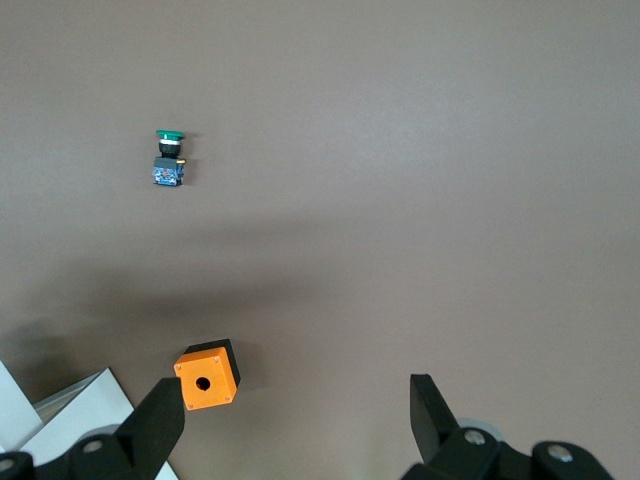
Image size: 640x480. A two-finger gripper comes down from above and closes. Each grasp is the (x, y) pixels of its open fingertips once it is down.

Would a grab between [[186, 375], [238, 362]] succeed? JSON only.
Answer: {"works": true}

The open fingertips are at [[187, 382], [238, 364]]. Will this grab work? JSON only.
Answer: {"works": true}

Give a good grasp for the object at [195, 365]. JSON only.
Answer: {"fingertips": [[187, 378], [239, 366]]}

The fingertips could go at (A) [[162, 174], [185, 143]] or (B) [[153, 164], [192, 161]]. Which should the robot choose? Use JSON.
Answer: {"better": "B", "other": "too_narrow"}

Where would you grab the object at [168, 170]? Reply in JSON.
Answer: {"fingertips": [[154, 155], [193, 162]]}

